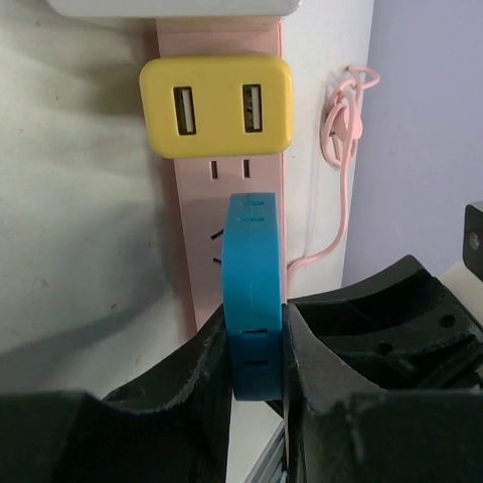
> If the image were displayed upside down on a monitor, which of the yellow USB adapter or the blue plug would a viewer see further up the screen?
The blue plug.
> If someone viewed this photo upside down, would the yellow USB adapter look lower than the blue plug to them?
Yes.
